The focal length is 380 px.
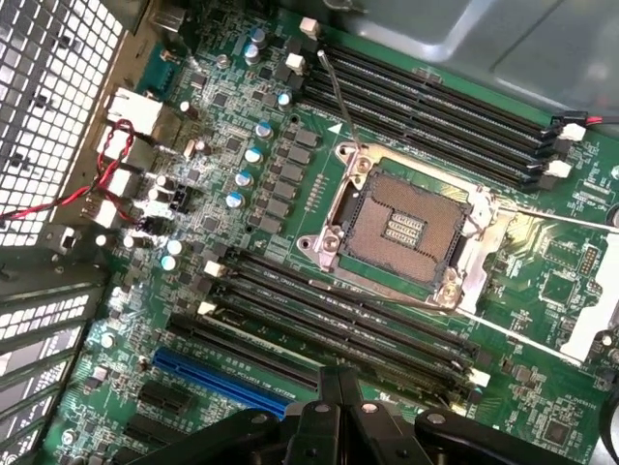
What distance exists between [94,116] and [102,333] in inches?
4.68

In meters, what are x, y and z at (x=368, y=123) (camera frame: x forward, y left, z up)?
(0.208, -0.033, 0.062)

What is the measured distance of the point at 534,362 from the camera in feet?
0.686

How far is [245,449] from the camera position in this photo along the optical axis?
8.9 centimetres

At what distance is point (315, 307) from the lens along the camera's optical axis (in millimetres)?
207

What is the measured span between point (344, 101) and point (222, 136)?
71 millimetres

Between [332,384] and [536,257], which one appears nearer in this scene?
[332,384]

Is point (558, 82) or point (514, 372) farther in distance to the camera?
point (514, 372)

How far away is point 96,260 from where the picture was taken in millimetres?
214

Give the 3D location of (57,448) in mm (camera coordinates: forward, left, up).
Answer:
(214, 143, -120)

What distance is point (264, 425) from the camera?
0.310ft

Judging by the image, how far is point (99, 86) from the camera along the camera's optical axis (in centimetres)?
17.6

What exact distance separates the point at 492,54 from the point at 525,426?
0.650 feet

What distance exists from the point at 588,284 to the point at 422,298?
0.093 m

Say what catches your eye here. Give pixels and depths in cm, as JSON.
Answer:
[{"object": "CPU socket", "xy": [407, 224], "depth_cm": 21.1}]

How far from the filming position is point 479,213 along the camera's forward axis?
0.677 feet

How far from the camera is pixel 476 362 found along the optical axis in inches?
7.60

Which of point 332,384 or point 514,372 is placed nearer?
point 332,384
